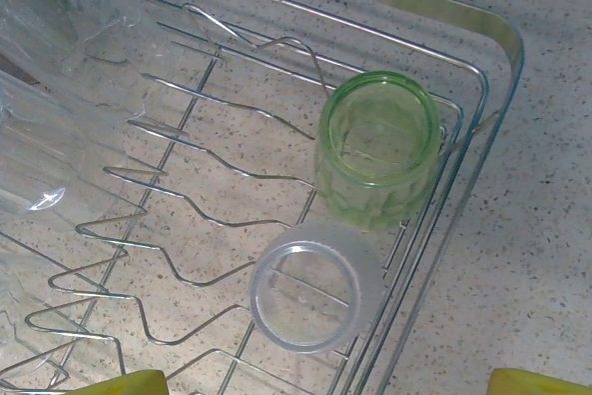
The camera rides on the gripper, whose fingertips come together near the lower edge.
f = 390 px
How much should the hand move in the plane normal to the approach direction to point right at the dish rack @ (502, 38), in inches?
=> right 3.1 / up 3.1
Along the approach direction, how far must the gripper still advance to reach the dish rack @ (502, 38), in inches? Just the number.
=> 5.0
